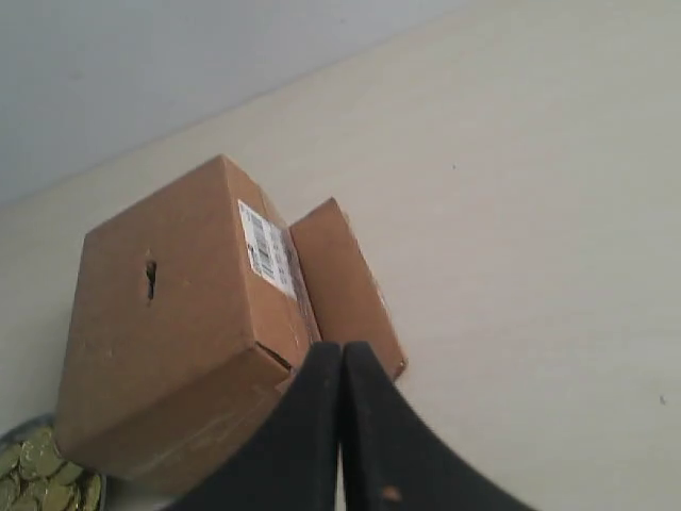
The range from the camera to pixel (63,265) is 63.3 centimetres.
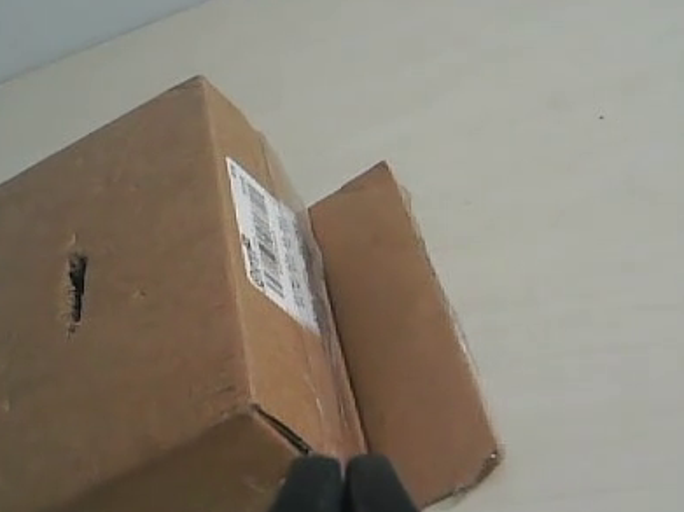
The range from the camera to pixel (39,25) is 70.0 centimetres.
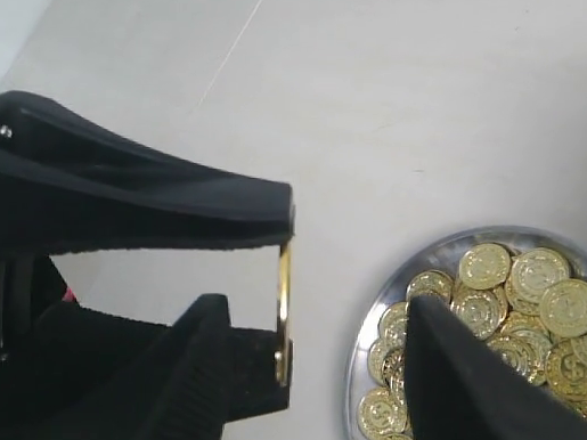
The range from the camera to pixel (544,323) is 32.5 centimetres.
